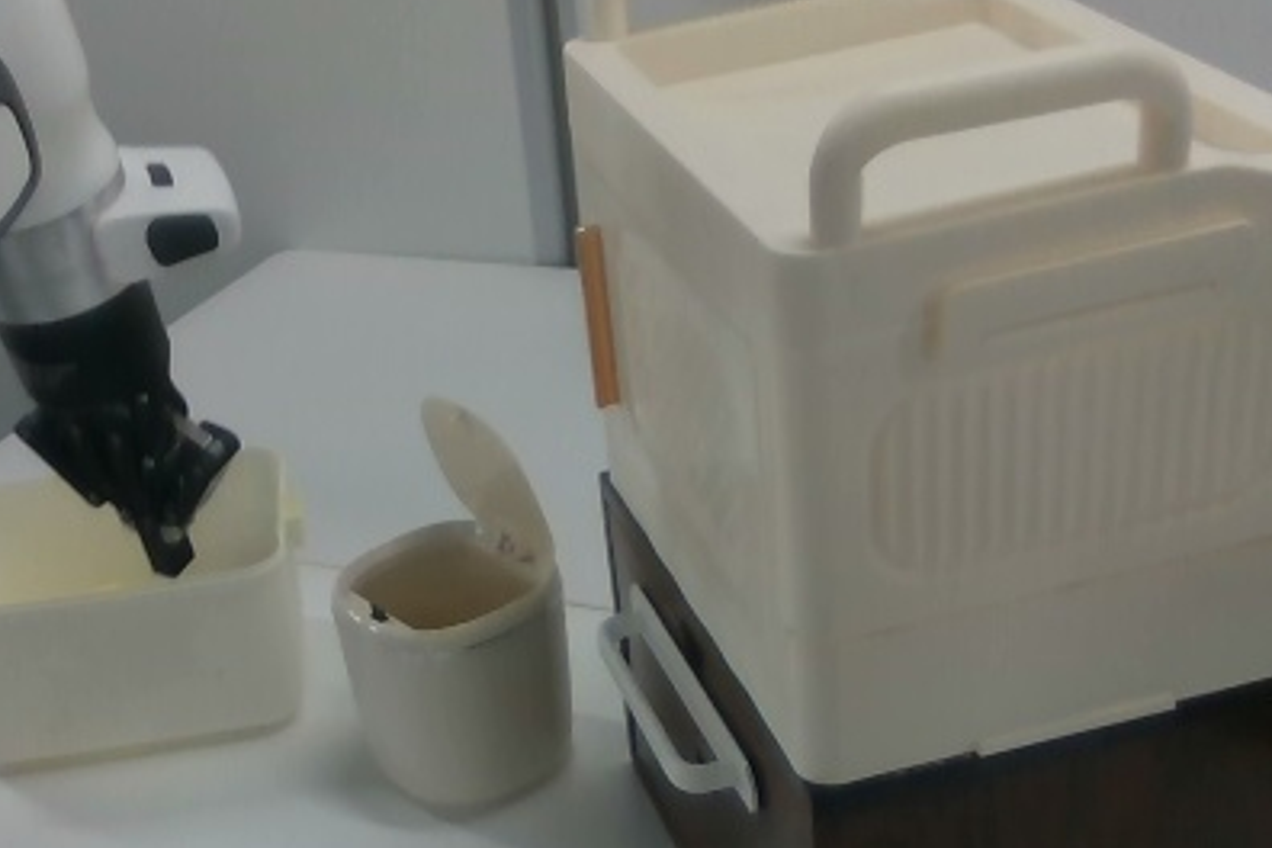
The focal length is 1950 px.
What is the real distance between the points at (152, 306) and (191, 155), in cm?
7.2
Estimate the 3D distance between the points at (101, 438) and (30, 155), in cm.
19.3
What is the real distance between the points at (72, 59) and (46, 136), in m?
0.04
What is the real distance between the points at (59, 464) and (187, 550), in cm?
7.9
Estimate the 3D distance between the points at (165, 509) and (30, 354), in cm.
11.9
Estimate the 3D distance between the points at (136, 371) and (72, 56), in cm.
14.9
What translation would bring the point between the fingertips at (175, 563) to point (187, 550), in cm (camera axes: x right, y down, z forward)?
0.9, -0.6, -1.4
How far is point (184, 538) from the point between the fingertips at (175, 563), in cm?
2.6
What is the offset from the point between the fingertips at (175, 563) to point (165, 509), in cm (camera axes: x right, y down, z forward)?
0.2, -2.5, -4.3
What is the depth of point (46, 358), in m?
0.90
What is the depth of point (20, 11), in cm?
79.8
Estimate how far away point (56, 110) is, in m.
0.83
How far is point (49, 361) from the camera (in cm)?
90.5
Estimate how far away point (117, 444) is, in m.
0.95
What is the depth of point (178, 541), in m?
1.01
